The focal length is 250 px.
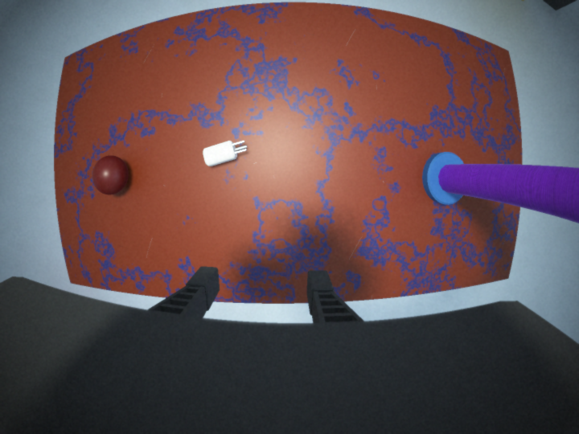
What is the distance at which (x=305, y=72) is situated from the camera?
13.82 inches

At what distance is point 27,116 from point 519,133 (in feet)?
7.64

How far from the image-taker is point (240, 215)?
390mm

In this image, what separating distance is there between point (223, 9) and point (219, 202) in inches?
13.83

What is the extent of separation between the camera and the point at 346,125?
366 millimetres

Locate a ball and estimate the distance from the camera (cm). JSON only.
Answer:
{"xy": [110, 174], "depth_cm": 31.9}

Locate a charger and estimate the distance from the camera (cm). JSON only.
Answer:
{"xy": [222, 153], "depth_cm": 34.6}

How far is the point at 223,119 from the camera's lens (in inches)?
14.32

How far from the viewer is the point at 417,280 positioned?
1.344 feet

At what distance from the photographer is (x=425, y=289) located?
0.41 metres

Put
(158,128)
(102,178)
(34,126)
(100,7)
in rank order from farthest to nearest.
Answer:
(34,126), (100,7), (158,128), (102,178)

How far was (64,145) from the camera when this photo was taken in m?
0.36

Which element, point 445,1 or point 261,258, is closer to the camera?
point 261,258

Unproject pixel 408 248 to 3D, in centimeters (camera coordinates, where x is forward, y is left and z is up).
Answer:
(39.9, -20.7, -5.5)

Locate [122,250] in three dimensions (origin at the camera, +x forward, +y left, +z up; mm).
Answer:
(400, 316, -63)

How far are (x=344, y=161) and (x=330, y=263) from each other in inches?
6.51

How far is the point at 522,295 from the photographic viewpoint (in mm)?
1102
